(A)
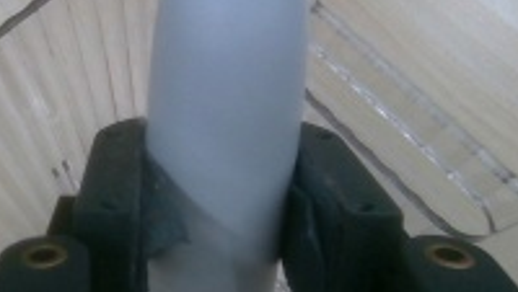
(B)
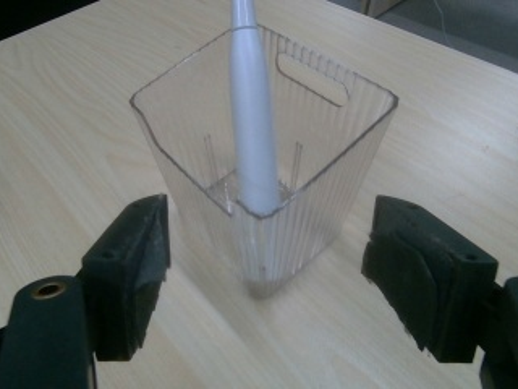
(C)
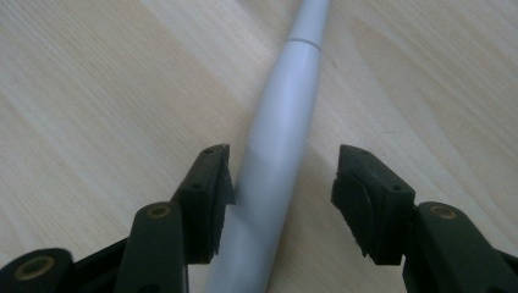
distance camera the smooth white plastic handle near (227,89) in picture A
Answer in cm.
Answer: 8.1cm
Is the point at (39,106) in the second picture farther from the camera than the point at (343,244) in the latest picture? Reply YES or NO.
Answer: YES
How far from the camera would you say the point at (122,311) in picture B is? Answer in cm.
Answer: 6.7cm
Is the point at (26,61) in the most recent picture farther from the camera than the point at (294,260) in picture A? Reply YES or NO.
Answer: YES
